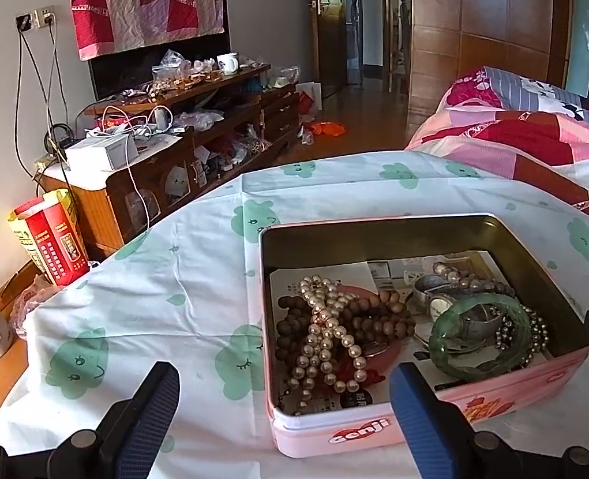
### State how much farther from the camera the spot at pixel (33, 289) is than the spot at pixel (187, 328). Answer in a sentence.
Seen from the camera, the spot at pixel (33, 289) lies further off than the spot at pixel (187, 328) by about 76.3 cm.

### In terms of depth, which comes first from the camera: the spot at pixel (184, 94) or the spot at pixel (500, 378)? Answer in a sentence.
In this photo, of the spot at pixel (184, 94) and the spot at pixel (500, 378), the one closer to the camera is the spot at pixel (500, 378).

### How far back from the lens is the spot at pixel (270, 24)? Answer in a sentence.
From the look of it, the spot at pixel (270, 24) is 222.7 cm from the camera.

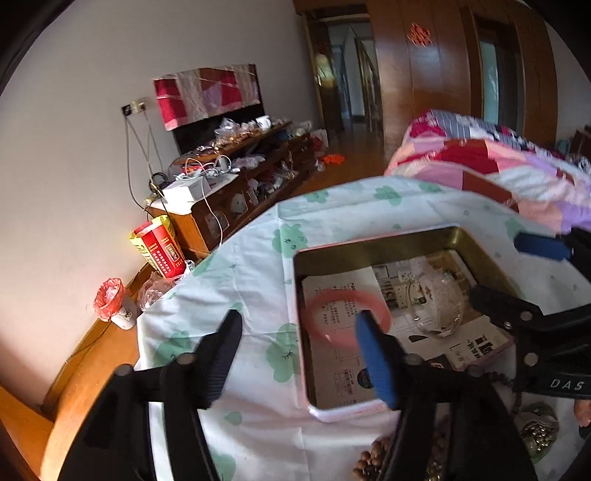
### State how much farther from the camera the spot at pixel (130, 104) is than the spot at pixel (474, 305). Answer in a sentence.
Seen from the camera, the spot at pixel (130, 104) lies further off than the spot at pixel (474, 305) by about 71.5 cm.

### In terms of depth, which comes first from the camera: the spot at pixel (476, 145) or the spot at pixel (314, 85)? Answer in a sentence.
In this photo, of the spot at pixel (476, 145) and the spot at pixel (314, 85), the one closer to the camera is the spot at pixel (476, 145).

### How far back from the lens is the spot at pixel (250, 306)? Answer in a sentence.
From the look of it, the spot at pixel (250, 306) is 22.7 cm from the camera.

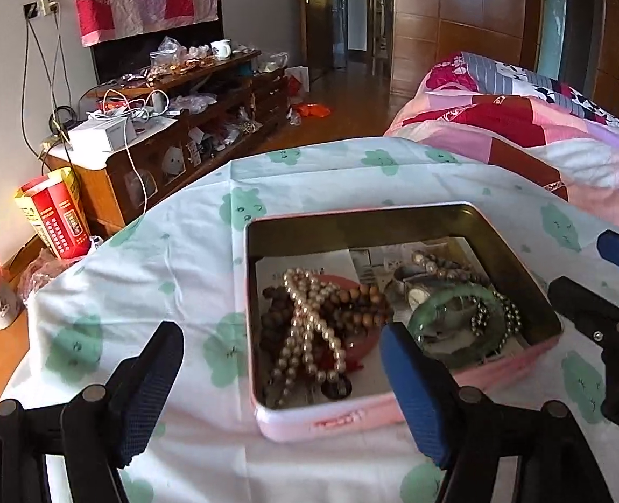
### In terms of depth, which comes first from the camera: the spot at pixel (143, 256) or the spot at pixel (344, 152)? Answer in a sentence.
In this photo, of the spot at pixel (143, 256) and the spot at pixel (344, 152), the one closer to the camera is the spot at pixel (143, 256).

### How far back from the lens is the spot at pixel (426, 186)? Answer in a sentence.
From the look of it, the spot at pixel (426, 186) is 35.8 cm from the camera.

